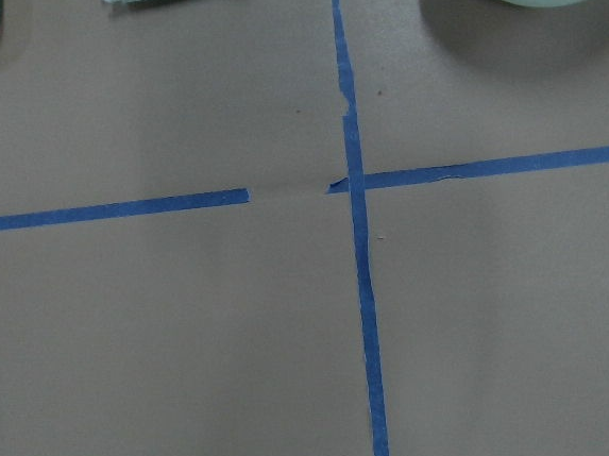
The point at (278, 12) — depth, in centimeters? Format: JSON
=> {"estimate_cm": 33.4}
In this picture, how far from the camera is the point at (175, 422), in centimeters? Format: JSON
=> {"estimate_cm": 32.7}
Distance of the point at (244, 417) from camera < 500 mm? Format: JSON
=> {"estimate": true}
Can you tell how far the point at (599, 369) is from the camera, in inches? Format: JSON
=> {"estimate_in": 11.6}
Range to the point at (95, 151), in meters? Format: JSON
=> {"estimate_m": 0.345}
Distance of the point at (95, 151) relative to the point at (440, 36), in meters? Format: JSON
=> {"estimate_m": 0.246}
